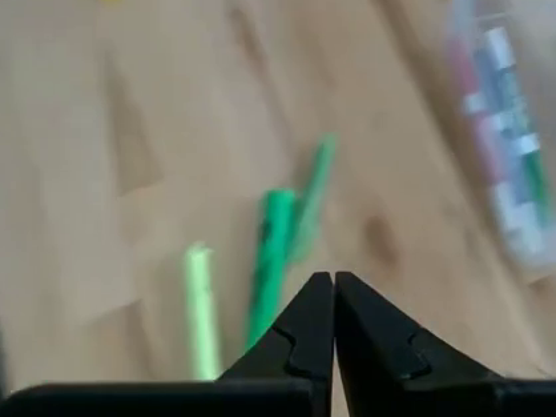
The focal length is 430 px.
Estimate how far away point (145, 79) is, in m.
0.303
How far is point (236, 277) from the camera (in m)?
0.271
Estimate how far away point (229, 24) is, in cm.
31.0
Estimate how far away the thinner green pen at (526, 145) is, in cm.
29.5
